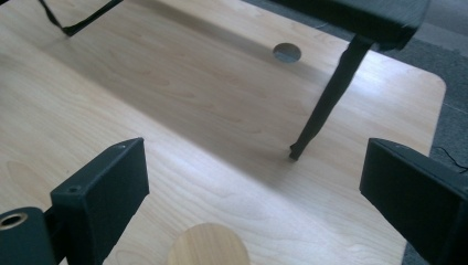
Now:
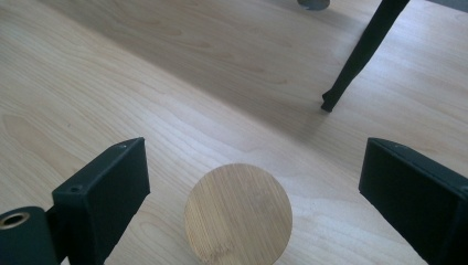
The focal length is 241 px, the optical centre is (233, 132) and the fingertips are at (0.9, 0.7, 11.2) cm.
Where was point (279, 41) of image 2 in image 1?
[256, 92]
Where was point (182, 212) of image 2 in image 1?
[165, 253]
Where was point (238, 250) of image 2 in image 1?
out of view
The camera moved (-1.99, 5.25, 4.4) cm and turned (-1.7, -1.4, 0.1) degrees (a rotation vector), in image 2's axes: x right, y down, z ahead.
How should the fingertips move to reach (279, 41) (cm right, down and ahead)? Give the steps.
Same point in image 1: (256, 92)
Lens distortion: small
Without the rotation = (256, 92) rotated by (1.7, 1.4, -0.1) degrees = (262, 84)
Disparity in y = 84 - 41 = 43 px
Pixels from centre = 84 - 132 = -48 px
Depth = (focal length × move down - pixels from centre × move ahead) / disparity = (241 × 5.25 - (-48) × 4.4) / 43 = (1265.25 - (-211.2)) / 43 = 1476.45 / 43 = 34.3 cm
Right of the camera = (x - centre x) × depth / focal length = (279 - 233) × 34.3 / 241 = 6.5 cm
Down from the camera = (y - centre y) × depth / focal length = (41 - 132) × 34.3 / 241 = -13.0 cm
From the fingertips = (right, down, depth) - fingertips = (6.5, -13.0, 34.3) - (0.9, 0.7, 11.2) = (5.6, -13.7, 23.1) cm
Is that point where the fingertips would close? no
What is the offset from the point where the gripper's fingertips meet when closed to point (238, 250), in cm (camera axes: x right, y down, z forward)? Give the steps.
Same point in image 1: out of view, so can't triangulate
Estimated depth ≈ 14.8 cm
Right of the camera = (x - centre x) × depth / focal length = (238 - 233) × 14.8 / 241 = 0.3 cm
Down from the camera = (y - centre y) × depth / focal length = (250 - 132) × 14.8 / 241 = 7.2 cm
From the fingertips = (right, down, depth) - fingertips = (0.3, 7.2, 14.8) - (0.9, 0.7, 11.2) = (-0.6, 6.5, 3.6) cm
Is that point where the fingertips would close? no
